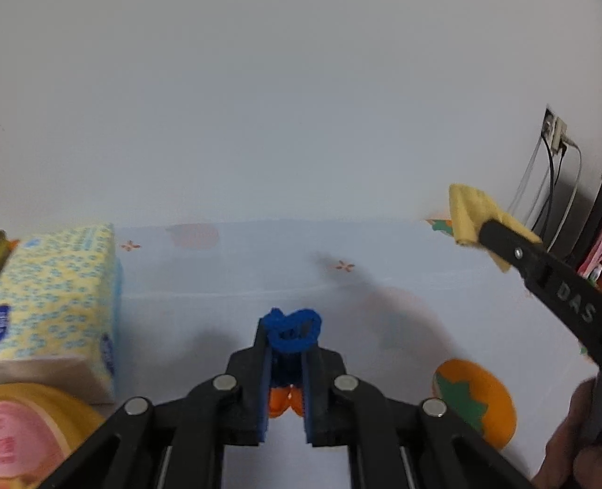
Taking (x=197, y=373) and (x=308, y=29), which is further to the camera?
(x=308, y=29)

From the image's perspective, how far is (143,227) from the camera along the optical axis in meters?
0.259

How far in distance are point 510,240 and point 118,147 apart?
12.37 inches

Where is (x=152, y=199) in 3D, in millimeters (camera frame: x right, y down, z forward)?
(-147, -46, 258)

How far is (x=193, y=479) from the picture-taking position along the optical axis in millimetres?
38

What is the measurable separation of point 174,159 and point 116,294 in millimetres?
142

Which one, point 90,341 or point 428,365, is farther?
point 428,365

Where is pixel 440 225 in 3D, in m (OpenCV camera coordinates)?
(0.245, -0.034, 0.463)

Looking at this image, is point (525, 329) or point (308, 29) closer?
point (308, 29)

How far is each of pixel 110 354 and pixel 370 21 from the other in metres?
0.359

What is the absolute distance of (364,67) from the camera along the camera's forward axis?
0.852 feet

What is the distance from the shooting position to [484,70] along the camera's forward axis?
0.310m

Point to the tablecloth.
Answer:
[210,310]

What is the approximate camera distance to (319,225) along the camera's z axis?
34.7cm

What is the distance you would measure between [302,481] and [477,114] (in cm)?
49.4

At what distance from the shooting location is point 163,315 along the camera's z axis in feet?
0.584

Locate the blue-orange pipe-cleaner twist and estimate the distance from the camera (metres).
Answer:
(292, 336), 0.102 metres

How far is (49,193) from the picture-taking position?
0.198 meters

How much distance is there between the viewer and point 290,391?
0.336 ft
